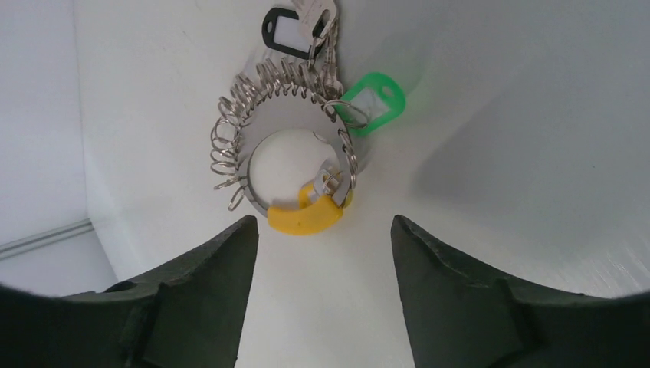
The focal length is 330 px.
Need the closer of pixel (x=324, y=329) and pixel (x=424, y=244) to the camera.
Pixel (x=424, y=244).
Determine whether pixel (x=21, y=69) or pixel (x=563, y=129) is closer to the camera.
Pixel (x=563, y=129).
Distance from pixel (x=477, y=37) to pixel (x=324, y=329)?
8.4 inches.
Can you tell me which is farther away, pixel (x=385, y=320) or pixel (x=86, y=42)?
Pixel (x=86, y=42).
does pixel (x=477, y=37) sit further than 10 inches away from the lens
Nope.
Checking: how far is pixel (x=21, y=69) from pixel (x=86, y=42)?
4.6 inches.
